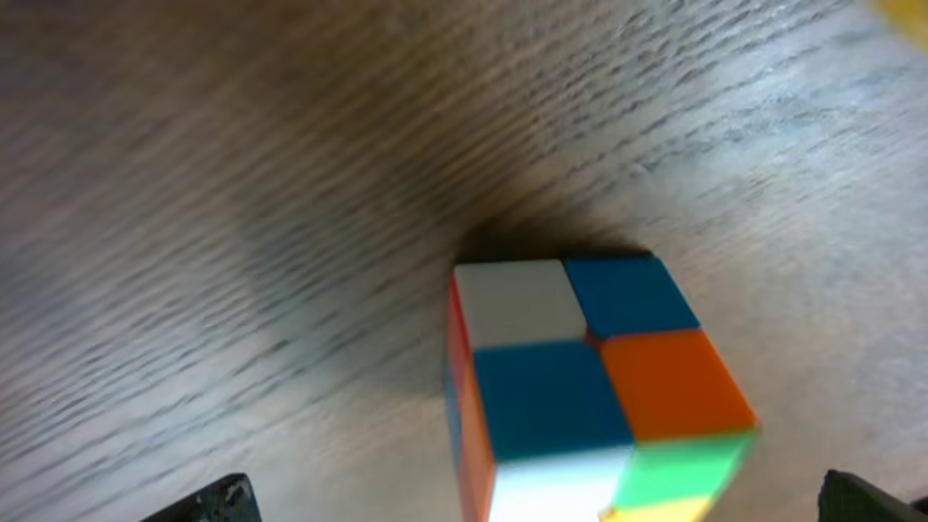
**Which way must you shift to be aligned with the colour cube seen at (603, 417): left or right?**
Right

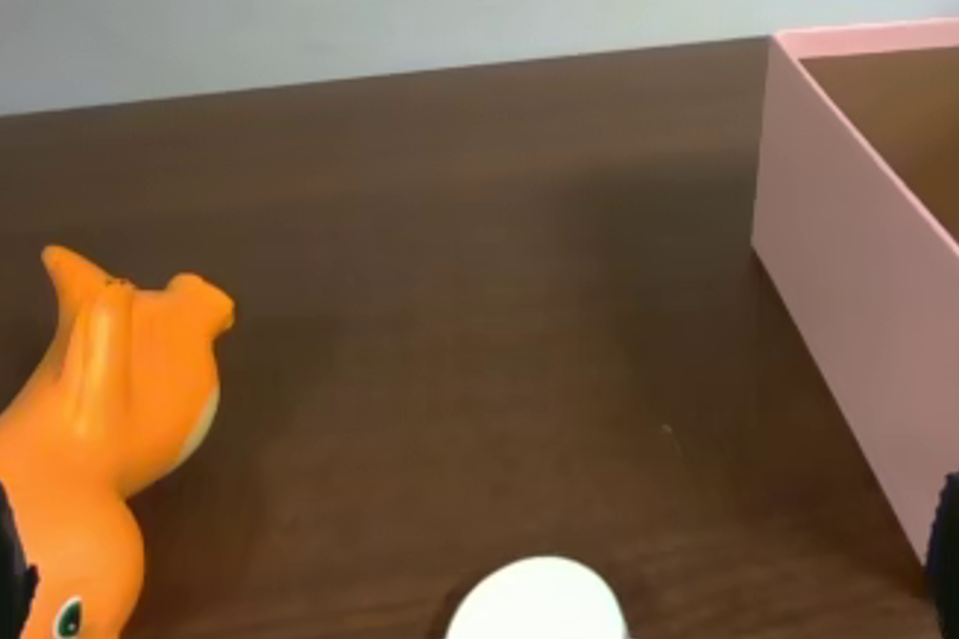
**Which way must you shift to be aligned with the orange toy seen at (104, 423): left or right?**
Left

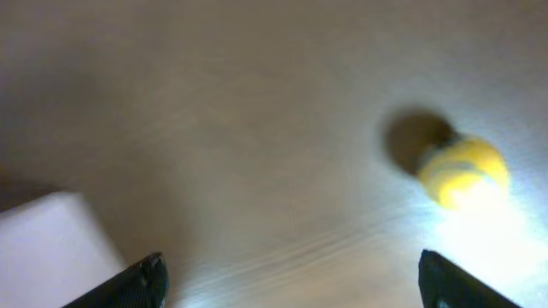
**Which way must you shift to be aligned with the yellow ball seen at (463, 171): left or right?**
Right

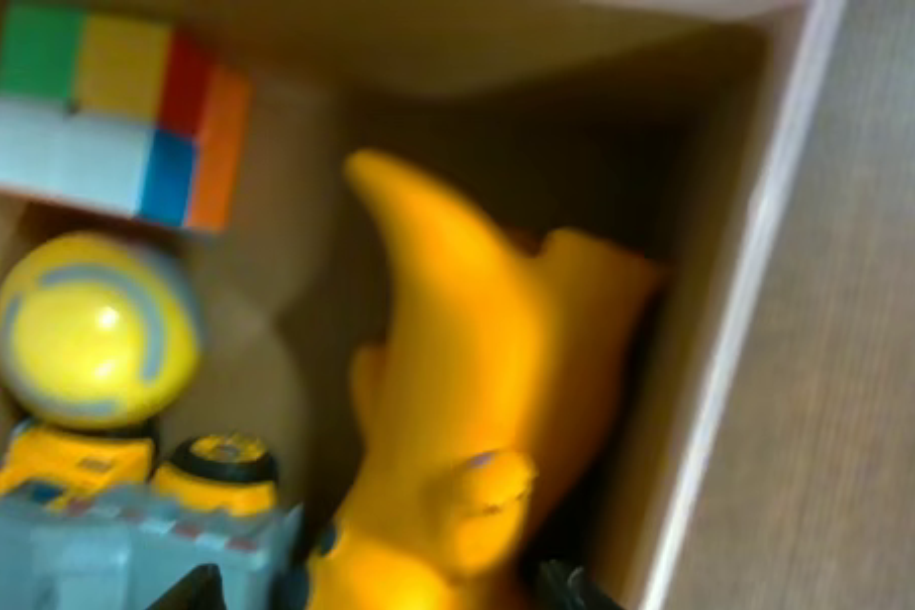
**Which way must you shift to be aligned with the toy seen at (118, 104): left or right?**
Left

